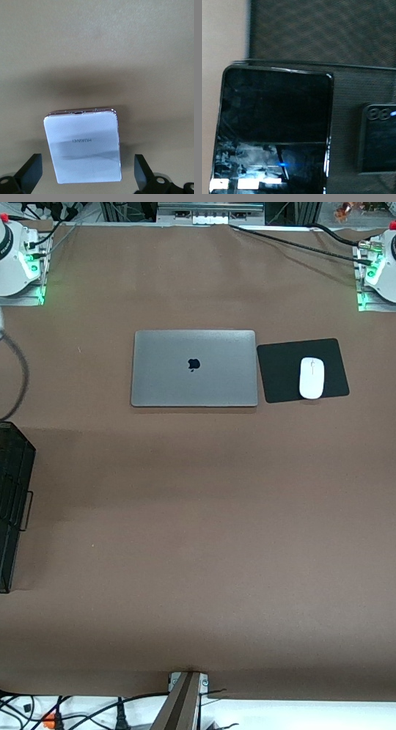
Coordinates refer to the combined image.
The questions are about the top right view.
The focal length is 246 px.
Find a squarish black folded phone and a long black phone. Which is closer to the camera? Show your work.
Squarish black folded phone: at (390, 137), depth ≈ 27.7 cm
Long black phone: at (271, 183), depth ≈ 15.6 cm
Compare the depths: 15.6 < 27.7
Closer: long black phone
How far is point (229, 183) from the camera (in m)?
0.157
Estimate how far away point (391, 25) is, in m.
0.388
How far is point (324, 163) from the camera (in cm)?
15.9
